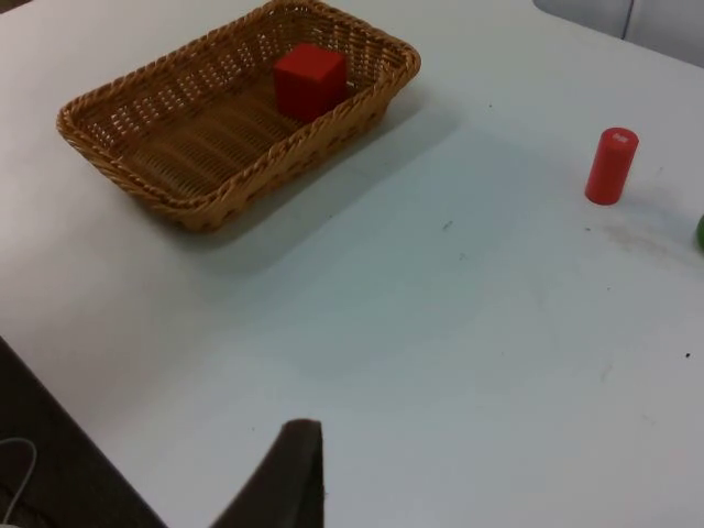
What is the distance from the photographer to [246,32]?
0.672 meters

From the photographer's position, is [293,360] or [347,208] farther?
[347,208]

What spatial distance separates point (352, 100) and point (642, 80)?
31.8 cm

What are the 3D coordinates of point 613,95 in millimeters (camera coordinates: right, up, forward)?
(261, 187, 673)

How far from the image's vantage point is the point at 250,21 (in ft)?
2.201

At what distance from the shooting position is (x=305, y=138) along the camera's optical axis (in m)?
0.555

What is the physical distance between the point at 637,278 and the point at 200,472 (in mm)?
348

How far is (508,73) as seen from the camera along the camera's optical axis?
2.318 ft

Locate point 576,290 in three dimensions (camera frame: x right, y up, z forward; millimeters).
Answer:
(171, -6, 509)

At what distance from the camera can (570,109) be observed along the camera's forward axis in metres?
0.661

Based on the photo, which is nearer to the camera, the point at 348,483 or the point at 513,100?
the point at 348,483

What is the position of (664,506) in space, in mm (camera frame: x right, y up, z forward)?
(185, -132, 398)

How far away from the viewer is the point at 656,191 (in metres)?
0.578

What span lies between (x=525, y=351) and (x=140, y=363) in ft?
0.897

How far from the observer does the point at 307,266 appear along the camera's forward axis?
1.760 ft

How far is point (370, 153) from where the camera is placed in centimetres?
62.8

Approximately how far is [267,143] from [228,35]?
0.125 meters

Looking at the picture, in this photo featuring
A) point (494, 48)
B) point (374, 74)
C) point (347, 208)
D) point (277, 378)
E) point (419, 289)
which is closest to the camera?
point (277, 378)

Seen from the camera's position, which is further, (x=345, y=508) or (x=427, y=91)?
(x=427, y=91)

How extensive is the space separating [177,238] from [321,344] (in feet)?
0.553

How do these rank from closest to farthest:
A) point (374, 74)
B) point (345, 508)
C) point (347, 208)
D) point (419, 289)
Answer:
point (345, 508)
point (419, 289)
point (347, 208)
point (374, 74)

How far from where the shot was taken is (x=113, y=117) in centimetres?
60.7

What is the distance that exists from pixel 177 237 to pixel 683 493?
0.414m
